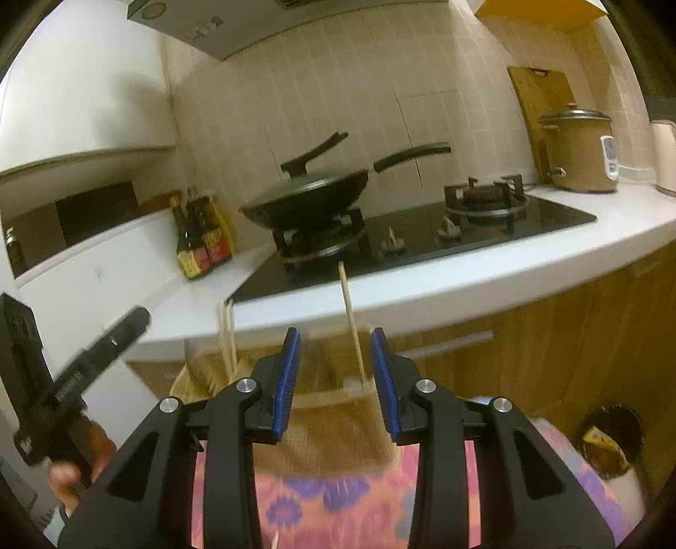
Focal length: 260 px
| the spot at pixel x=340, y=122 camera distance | 738 millimeters |
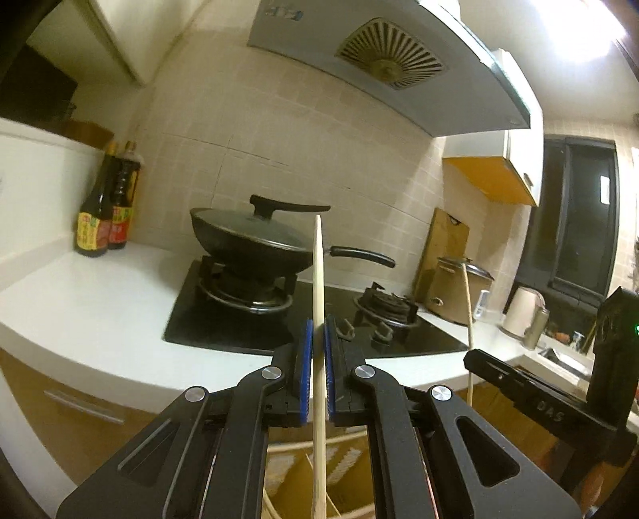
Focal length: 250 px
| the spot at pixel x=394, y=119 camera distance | 853 millimeters |
